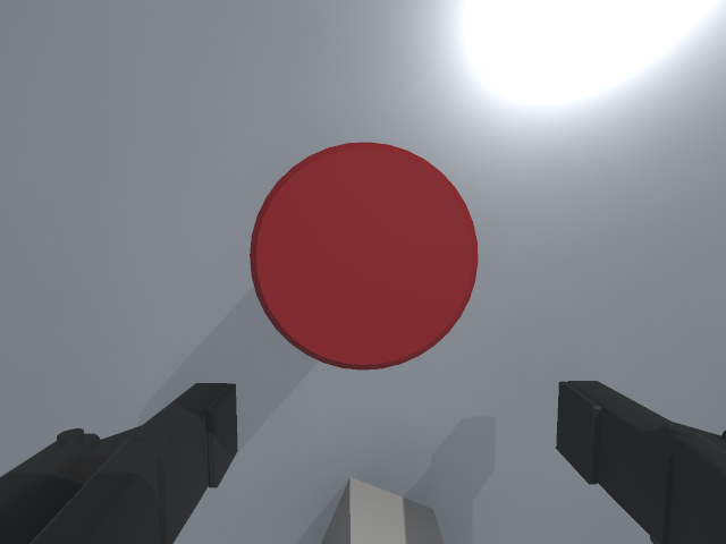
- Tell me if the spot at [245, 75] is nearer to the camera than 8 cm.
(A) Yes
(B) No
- B
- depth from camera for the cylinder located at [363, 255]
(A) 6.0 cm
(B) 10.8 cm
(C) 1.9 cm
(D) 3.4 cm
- A
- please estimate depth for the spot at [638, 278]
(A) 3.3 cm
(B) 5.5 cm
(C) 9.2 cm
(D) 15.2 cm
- D
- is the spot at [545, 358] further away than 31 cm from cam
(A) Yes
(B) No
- B
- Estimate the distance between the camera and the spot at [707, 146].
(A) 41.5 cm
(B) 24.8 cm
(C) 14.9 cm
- C
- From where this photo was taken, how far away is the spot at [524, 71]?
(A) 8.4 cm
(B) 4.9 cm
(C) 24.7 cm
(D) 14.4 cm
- D
